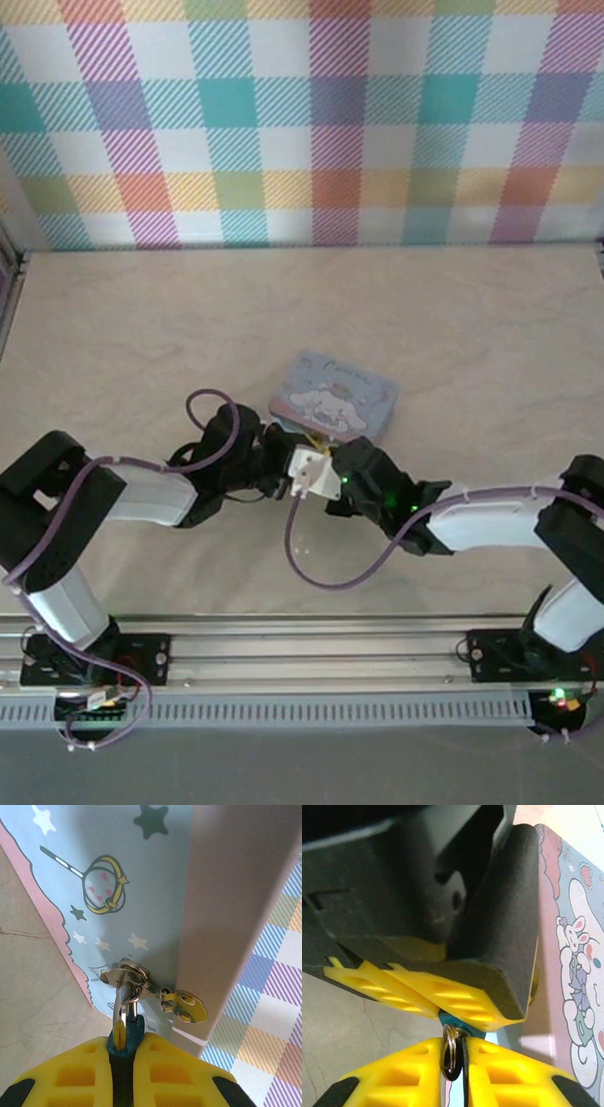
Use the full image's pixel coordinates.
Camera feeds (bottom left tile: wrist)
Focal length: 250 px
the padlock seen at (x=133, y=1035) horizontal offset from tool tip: 4 mm to the right
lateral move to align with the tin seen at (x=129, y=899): 2 mm to the right
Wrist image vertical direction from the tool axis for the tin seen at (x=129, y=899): Up
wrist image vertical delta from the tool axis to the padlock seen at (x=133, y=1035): 13 mm up
